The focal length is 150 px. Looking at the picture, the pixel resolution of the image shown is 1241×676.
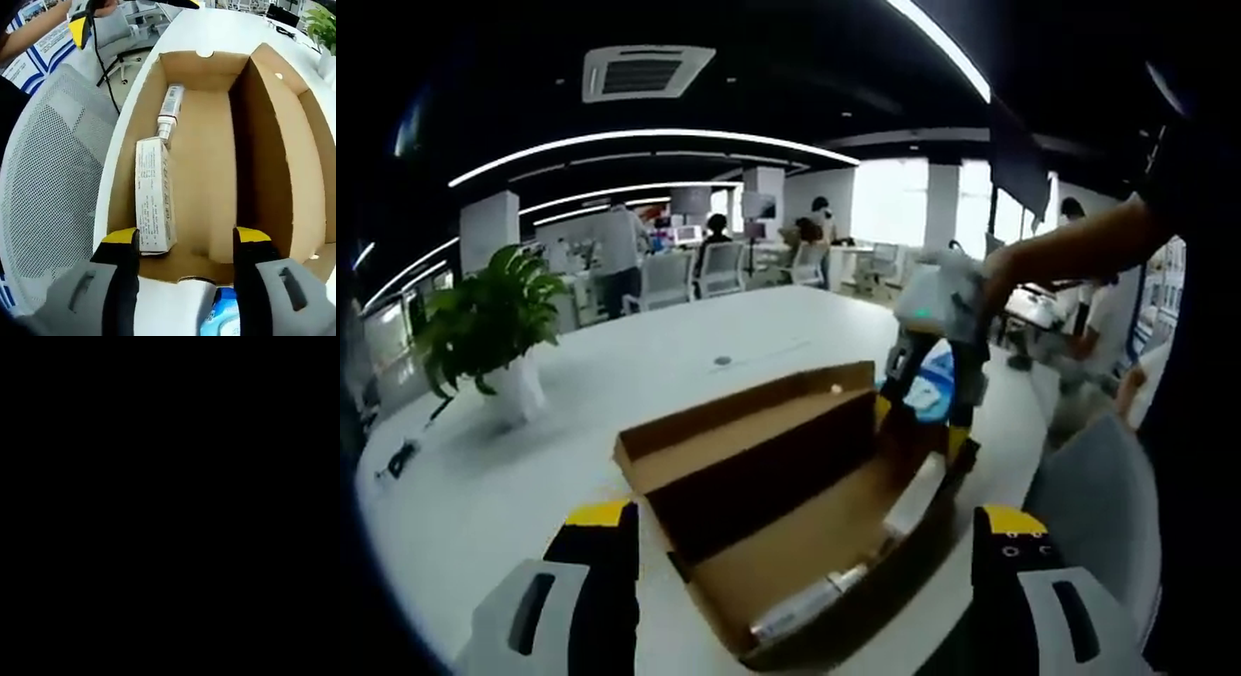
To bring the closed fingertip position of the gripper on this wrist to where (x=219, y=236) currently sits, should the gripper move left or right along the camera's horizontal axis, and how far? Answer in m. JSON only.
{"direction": "right", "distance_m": 0.038}

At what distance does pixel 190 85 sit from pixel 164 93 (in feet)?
0.183

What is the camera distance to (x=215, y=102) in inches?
9.44

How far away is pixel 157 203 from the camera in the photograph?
138mm

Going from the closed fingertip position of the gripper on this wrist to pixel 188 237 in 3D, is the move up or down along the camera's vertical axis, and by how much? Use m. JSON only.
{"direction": "down", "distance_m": 0.038}

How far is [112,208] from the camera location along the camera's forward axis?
0.123m

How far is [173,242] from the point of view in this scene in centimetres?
15.1

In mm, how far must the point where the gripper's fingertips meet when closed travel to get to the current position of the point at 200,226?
58

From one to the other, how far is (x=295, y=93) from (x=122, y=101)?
152.6 cm

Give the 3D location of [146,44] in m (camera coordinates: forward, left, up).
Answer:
(1.627, 0.393, 1.860)

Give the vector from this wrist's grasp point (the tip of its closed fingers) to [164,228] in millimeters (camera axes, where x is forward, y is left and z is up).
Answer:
(3, 31, -3)

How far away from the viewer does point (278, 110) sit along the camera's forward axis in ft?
0.393

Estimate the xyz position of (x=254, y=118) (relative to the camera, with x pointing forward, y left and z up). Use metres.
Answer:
(0.169, -0.117, 0.068)

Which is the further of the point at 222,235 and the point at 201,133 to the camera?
the point at 201,133

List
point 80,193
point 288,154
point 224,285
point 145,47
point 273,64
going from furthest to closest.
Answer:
point 145,47 → point 80,193 → point 273,64 → point 288,154 → point 224,285

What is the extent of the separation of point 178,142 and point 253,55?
7.78 inches

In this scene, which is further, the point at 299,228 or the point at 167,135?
the point at 167,135

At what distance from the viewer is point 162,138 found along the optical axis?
20.9 cm

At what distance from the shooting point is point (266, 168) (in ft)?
0.445

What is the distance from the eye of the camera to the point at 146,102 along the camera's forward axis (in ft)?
0.584

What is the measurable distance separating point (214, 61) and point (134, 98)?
0.178m

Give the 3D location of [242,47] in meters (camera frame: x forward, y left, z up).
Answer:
(0.314, -0.228, 0.395)

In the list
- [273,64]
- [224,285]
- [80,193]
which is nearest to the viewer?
[224,285]

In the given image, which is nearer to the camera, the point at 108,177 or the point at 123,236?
the point at 123,236

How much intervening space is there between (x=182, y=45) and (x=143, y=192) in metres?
0.480

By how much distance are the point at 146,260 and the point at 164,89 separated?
0.842ft

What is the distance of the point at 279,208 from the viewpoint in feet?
0.341
